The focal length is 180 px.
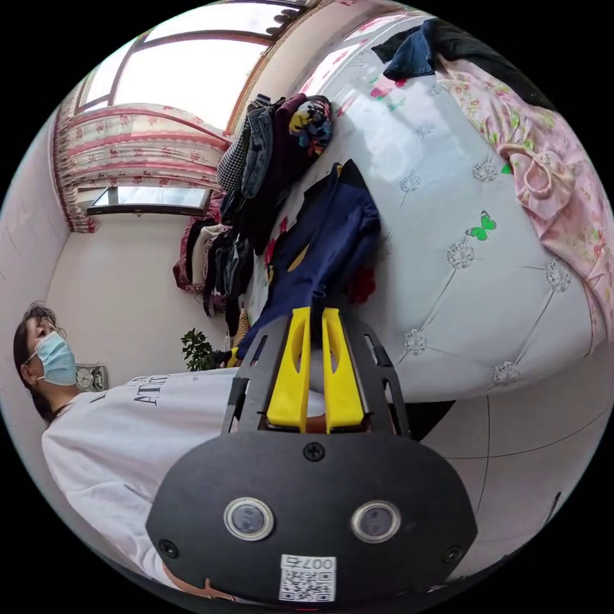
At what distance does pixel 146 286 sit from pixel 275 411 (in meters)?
2.074

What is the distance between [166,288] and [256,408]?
1.994 m

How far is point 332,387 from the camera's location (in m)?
0.070

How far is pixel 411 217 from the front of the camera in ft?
0.614

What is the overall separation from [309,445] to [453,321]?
180mm

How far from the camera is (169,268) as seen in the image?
1.537 meters

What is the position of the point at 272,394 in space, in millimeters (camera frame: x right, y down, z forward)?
(-13, 33, 68)

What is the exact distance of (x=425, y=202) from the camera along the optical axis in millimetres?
167

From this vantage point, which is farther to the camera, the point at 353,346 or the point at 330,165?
the point at 330,165

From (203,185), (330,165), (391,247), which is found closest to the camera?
(391,247)

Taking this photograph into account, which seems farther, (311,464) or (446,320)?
(446,320)

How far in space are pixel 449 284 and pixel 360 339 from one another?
0.140 m

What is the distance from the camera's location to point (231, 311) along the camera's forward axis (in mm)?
1298

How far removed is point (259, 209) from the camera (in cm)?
60.8

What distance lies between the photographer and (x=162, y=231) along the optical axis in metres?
1.556

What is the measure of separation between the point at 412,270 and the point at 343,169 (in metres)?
0.259

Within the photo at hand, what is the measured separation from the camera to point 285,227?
1.890 feet

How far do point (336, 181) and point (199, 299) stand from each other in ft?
5.679

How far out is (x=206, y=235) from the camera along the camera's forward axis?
2.678ft

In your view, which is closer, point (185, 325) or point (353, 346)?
point (353, 346)

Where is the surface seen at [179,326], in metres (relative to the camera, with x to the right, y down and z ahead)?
(-1.189, 0.129, 1.458)

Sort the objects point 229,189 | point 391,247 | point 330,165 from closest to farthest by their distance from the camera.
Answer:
point 391,247 → point 330,165 → point 229,189

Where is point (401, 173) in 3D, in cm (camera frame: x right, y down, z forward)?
(14.0, -20.1, 19.0)
